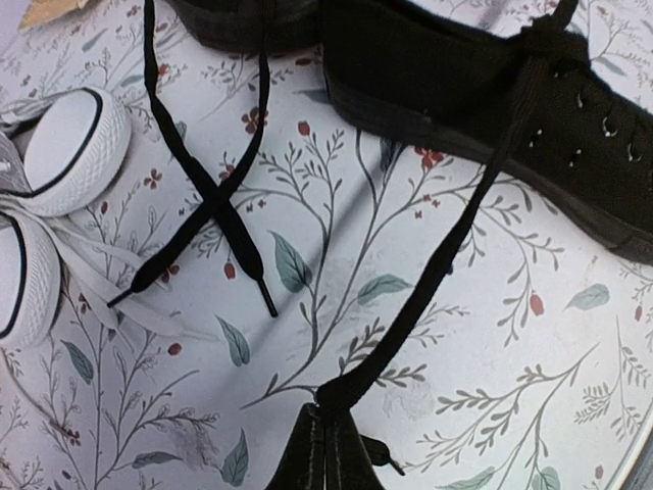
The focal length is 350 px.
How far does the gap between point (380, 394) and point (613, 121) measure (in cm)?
15.5

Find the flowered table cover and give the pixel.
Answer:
[338, 215]

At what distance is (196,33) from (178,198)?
0.368 ft

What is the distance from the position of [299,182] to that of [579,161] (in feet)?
0.43

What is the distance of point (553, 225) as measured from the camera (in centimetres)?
14.9

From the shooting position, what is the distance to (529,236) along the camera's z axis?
15.0 centimetres

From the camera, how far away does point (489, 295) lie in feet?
0.48

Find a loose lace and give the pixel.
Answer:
(203, 194)

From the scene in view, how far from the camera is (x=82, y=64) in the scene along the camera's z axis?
8.89 inches

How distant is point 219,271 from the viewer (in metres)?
0.16

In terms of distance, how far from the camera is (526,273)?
14.6cm

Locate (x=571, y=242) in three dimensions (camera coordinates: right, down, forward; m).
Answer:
(0.126, 0.001, 0.146)

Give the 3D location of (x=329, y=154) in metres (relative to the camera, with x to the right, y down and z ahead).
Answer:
(0.003, -0.043, 0.172)

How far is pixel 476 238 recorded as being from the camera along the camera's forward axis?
15.3 centimetres

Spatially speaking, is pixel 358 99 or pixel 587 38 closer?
pixel 358 99

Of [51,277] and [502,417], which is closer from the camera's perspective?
[502,417]

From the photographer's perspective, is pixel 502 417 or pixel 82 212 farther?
pixel 82 212

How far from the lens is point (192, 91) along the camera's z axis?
0.641 ft

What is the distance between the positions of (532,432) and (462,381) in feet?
0.15
